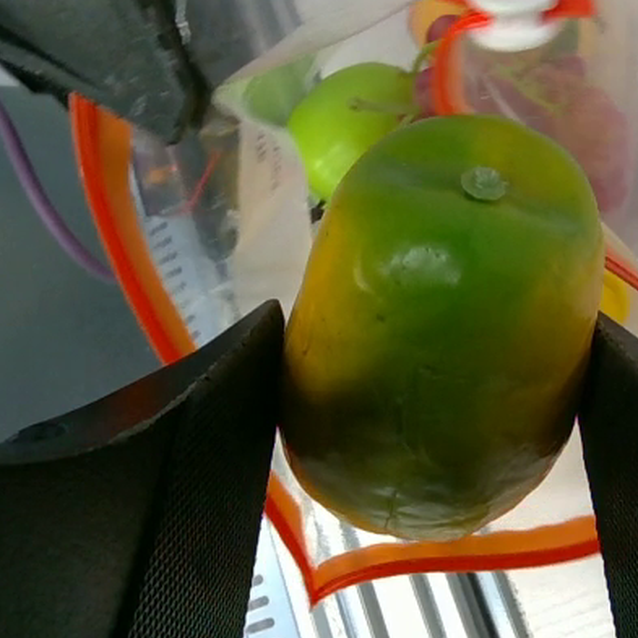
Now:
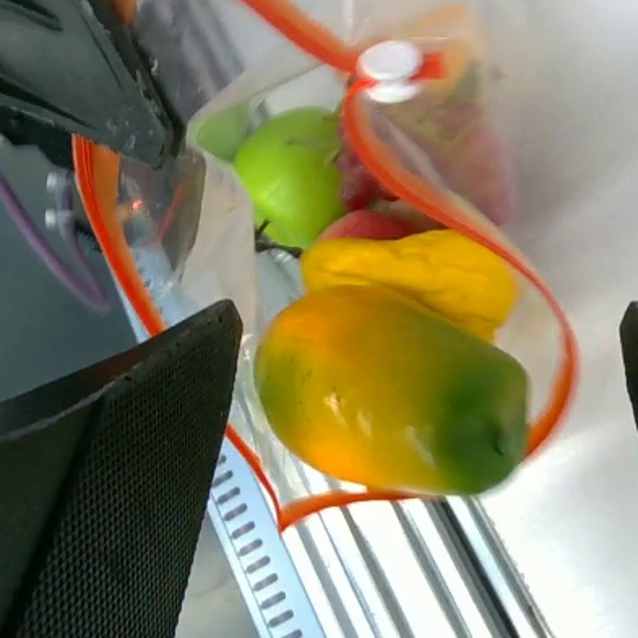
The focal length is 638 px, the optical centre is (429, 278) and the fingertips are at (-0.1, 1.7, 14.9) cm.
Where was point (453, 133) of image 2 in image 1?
[558, 95]
